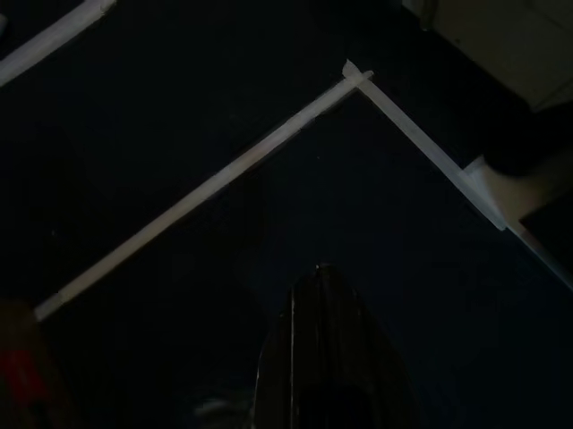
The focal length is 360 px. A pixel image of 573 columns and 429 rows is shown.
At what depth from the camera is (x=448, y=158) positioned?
582 mm

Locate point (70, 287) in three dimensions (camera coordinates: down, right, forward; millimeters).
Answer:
(127, -368, 622)

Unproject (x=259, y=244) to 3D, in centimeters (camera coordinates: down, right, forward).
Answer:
(5.0, -3.9, 58.8)

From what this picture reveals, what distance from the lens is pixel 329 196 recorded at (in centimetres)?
60.0

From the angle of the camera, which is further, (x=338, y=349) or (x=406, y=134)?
(x=406, y=134)

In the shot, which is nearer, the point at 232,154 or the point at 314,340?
the point at 314,340

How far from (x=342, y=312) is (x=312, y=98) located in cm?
59.7

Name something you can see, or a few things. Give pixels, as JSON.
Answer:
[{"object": "black mat", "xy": [180, 106]}]

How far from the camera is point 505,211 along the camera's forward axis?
550mm

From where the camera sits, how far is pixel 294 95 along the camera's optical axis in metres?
0.64

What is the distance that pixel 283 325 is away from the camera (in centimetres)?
8.6

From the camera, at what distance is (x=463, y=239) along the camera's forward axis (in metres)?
0.56

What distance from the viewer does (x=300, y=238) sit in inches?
23.14

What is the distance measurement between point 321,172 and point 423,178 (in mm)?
166

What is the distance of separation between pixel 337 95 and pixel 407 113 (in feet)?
0.41

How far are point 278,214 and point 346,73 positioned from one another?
0.28 meters

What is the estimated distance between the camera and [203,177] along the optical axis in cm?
63.3
